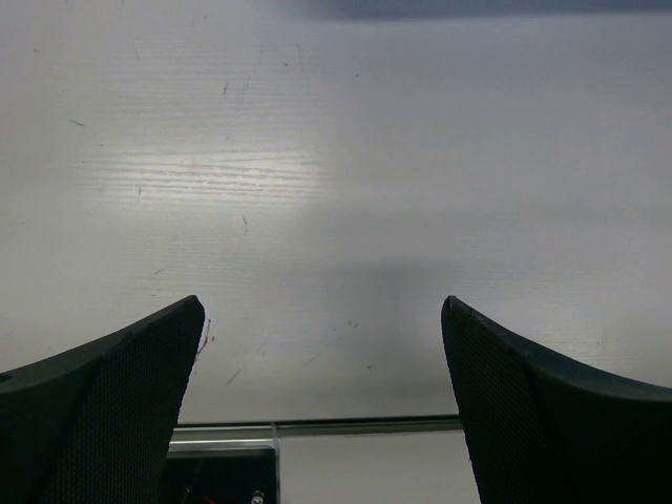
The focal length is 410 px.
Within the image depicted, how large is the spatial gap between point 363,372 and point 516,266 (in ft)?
0.509

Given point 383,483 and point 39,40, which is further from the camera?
point 383,483

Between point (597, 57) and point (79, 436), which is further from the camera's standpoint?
point (597, 57)

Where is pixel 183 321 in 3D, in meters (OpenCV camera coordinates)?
(-0.048, 0.021, 0.129)

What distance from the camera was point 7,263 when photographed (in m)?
0.317

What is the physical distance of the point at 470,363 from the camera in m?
0.113

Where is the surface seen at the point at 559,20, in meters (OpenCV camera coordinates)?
(0.177, -0.187, 0.323)

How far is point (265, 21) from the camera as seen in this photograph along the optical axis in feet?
1.012

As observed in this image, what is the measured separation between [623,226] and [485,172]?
13.0 cm

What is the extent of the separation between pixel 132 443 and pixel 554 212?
1.130 feet

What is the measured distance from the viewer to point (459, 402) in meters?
0.124

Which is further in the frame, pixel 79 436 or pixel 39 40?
pixel 39 40

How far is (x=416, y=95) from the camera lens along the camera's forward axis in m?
0.322

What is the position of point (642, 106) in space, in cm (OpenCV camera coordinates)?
(25.2, -12.3, 33.6)

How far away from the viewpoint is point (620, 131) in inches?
13.26

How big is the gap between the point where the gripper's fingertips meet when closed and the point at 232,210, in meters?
0.196

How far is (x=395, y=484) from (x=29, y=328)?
32.8 centimetres

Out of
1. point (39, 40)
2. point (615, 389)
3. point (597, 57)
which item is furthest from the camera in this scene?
point (597, 57)

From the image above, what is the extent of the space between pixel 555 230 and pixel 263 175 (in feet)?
0.804

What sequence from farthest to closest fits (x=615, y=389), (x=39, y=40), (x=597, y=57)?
(x=597, y=57) → (x=39, y=40) → (x=615, y=389)

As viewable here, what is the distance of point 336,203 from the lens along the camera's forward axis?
1.076ft

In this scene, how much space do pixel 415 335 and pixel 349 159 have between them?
155 millimetres

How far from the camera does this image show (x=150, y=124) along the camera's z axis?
1.023ft

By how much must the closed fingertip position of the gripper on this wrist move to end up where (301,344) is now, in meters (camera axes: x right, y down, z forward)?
(-0.022, 0.057, 0.190)

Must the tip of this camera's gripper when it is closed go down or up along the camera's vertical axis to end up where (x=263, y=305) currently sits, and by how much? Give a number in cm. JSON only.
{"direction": "down", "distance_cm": 2.3}

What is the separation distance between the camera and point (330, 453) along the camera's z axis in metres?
0.348

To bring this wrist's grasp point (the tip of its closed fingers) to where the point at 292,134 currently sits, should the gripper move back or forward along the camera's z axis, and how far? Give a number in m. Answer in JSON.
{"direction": "forward", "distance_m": 0.170}
